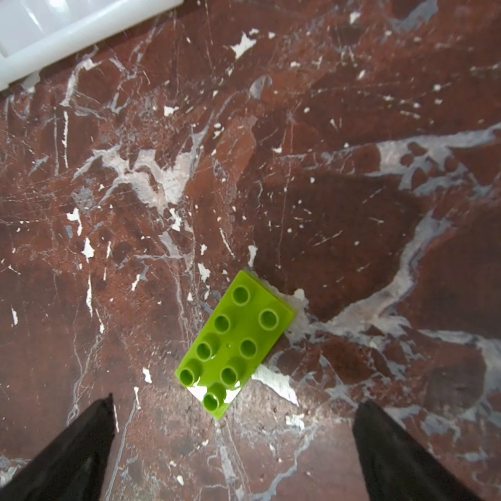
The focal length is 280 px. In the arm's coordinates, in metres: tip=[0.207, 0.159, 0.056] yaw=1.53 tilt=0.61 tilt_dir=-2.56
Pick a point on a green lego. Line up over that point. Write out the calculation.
Green lego: pixel (250, 319)
Spot straight below the gripper: (258, 371)
Gap right in the image ≈ -0.004 m
Gap up in the image ≈ 0.022 m
Image right, in the arm's axes = (cos(yaw), sin(yaw)) = (cos(1.53), sin(1.53)) = (0.041, 0.999)
Image up, in the arm's axes = (-sin(yaw), cos(yaw)) = (-0.999, 0.041)
Move = gap right × image right + gap up × image up = -0.004 × (0.041, 0.999) + 0.022 × (-0.999, 0.041) = (-0.022, -0.003) m
New position = tip + move = (0.207, 0.159) + (-0.022, -0.003) = (0.185, 0.156) m
Distance to move = √((-0.022)² + (-0.003)²) = 0.022 m
Already lined up (within 0.02 m)? 0.022 ≥ 0.02, so no
